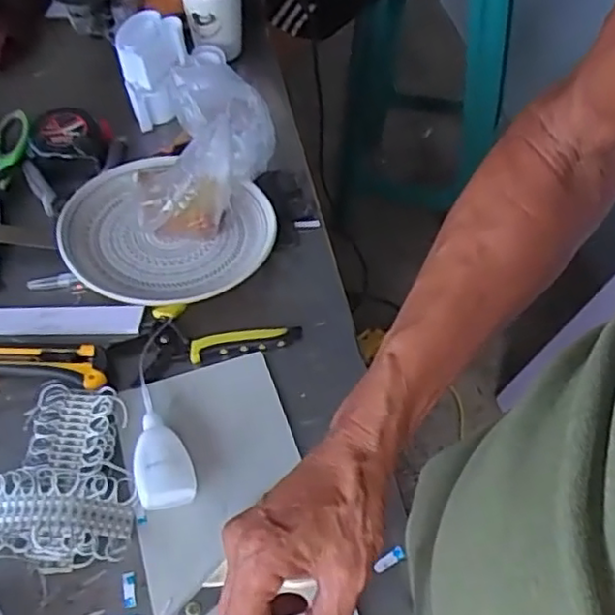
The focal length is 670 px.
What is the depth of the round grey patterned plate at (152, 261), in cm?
67.1
